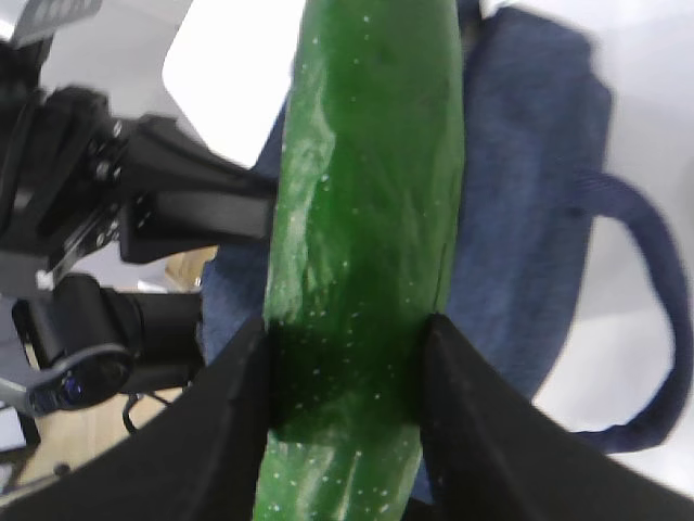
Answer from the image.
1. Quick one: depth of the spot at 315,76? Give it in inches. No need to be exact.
4
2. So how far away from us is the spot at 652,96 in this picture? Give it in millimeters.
329
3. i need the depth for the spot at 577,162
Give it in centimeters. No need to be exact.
25
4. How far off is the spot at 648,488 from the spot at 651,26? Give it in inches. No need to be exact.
14
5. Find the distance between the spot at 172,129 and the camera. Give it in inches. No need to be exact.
9
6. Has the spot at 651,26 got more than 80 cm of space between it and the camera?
no
